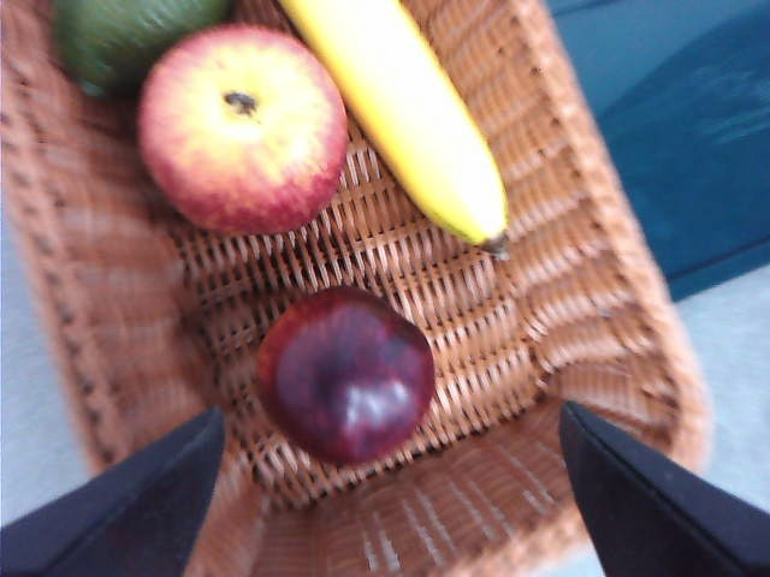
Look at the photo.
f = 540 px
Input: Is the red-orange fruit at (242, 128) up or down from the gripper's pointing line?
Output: up
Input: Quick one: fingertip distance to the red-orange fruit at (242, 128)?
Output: roughly 10.5 cm
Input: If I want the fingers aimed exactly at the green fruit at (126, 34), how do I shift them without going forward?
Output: left: 9.5 cm, then up: 8.8 cm
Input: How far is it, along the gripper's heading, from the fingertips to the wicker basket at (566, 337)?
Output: roughly 10.1 cm
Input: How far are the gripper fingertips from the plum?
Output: roughly 5.1 cm
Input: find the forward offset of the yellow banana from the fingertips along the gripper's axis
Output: roughly 11.5 cm
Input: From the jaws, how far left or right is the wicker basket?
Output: right: 7.0 cm
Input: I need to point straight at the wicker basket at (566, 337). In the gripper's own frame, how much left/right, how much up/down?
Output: right: 7.0 cm, then down: 2.7 cm
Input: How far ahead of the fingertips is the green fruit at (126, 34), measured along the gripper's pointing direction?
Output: roughly 10.8 cm
